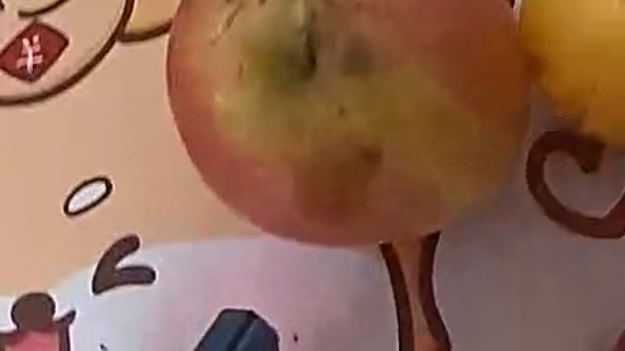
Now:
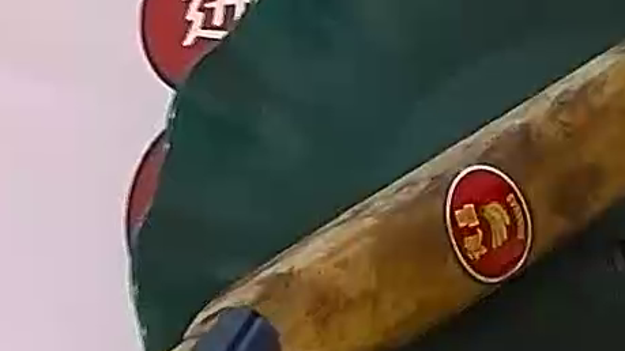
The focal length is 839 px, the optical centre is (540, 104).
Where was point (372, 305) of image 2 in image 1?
out of view
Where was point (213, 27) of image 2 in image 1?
out of view
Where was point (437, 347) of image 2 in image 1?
out of view
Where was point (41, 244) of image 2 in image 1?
out of view
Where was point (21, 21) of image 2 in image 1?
out of view
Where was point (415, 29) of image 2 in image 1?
out of view
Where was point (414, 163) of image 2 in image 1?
out of view
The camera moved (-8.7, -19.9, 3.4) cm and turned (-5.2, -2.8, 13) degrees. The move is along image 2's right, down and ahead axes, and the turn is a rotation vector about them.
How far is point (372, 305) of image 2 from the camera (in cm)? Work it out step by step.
In image 1: out of view, so can't triangulate
Estimated depth ~ 17.0 cm
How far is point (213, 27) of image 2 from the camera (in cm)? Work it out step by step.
In image 1: out of view, so can't triangulate
Estimated depth ~ 24.0 cm
